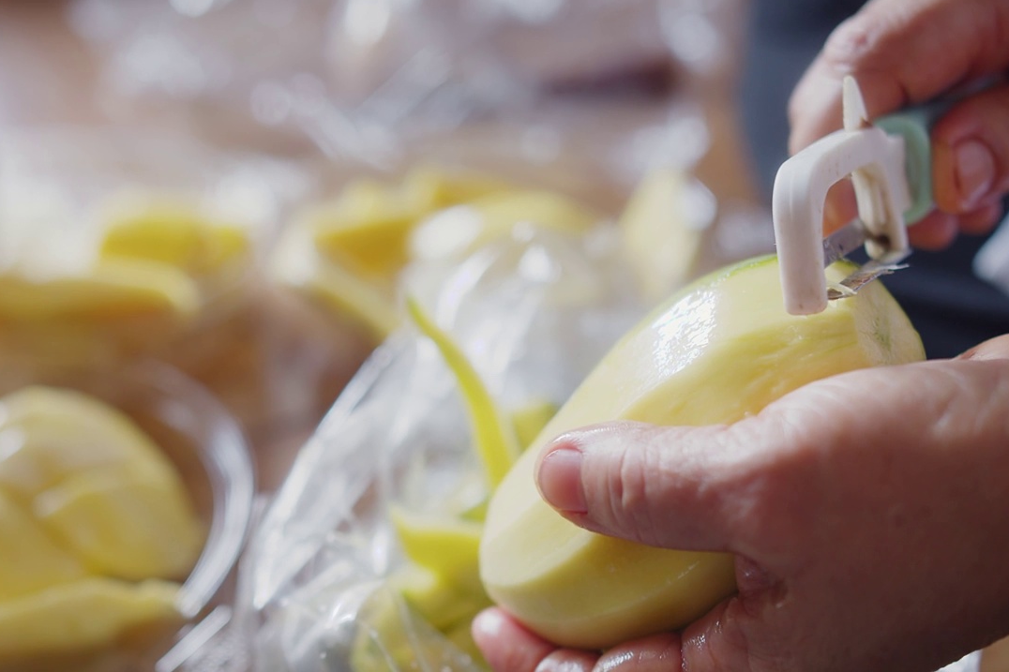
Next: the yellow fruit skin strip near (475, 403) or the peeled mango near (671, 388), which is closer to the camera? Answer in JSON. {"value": "peeled mango"}
